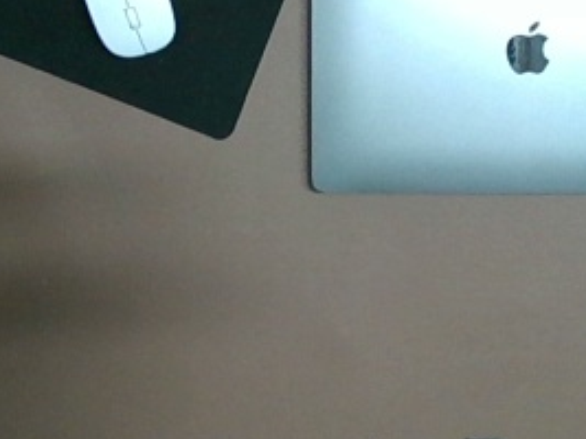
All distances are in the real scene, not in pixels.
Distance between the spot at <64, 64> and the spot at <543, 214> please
about 36.8 centimeters

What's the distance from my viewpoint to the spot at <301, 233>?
about 63.9 centimeters

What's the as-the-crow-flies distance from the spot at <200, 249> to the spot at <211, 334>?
about 6.8 centimeters

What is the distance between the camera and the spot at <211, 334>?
about 65.8 centimeters

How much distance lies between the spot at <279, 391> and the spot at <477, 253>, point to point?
about 18.4 centimeters

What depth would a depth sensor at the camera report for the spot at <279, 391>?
about 66.9 centimeters

